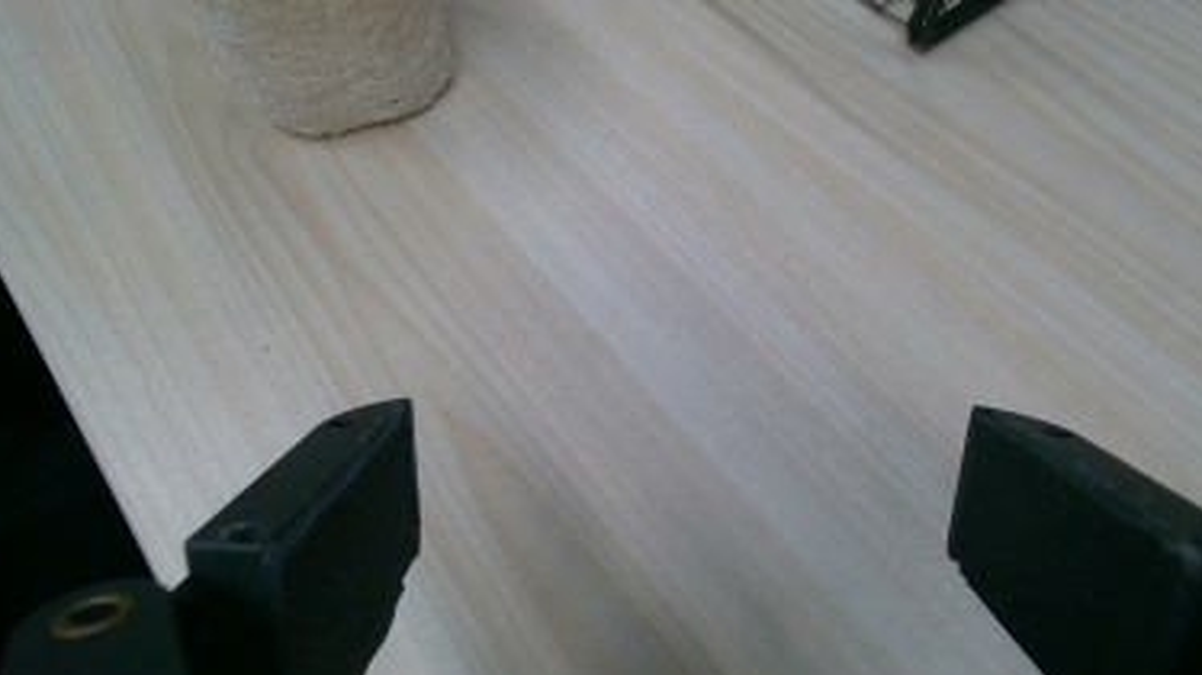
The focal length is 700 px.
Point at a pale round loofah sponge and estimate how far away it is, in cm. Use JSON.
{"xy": [339, 62], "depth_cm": 17.5}
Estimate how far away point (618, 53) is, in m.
0.21
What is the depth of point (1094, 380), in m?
0.16
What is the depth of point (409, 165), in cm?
19.0
